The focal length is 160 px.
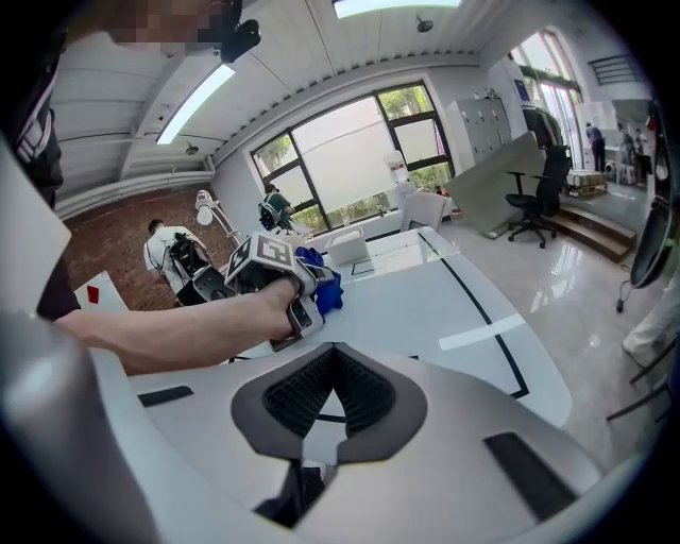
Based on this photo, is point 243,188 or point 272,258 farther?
point 243,188

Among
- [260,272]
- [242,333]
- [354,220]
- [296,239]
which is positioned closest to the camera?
[242,333]

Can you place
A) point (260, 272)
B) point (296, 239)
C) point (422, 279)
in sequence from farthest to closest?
point (296, 239)
point (422, 279)
point (260, 272)

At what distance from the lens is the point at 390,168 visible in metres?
2.069

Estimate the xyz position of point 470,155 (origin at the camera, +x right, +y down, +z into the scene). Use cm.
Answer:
(196.7, -166.3, 170.7)

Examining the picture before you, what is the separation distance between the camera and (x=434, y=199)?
642mm

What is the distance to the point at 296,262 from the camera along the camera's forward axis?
0.244m

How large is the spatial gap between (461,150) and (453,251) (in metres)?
2.894

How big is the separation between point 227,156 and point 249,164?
573mm

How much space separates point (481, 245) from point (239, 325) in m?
2.422

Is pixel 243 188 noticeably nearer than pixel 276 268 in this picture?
No

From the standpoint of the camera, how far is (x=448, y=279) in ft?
0.879

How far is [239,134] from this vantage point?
2.191 metres

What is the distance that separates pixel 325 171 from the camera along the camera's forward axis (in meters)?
2.734

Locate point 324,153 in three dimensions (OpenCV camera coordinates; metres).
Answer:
(-0.258, -2.084, 2.592)

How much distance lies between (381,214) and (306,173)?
161.0 centimetres

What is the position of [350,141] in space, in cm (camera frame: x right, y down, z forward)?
(20.5, -223.1, 244.1)

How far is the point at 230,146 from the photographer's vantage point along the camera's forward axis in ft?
7.556

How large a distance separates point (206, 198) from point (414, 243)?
0.676 metres

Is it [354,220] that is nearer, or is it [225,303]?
[225,303]

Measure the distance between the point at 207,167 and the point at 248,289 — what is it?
3.979 metres

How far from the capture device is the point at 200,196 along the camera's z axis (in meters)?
0.406

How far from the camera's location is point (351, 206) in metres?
2.961
